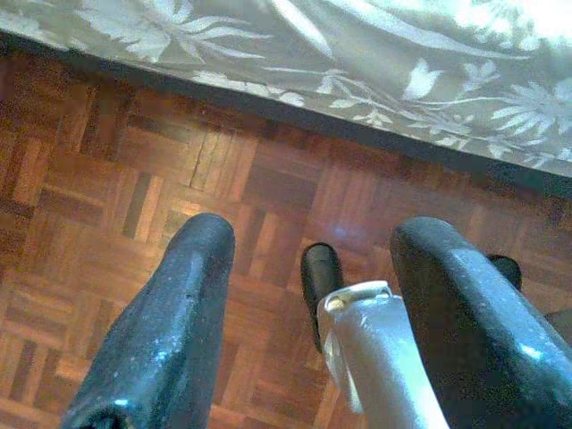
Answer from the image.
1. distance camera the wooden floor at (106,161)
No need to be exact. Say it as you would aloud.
six hundred eighty-six millimetres
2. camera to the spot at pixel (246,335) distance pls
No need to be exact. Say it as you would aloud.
six hundred eighty-five millimetres
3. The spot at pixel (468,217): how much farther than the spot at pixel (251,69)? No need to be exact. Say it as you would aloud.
two hundred eighty-one millimetres
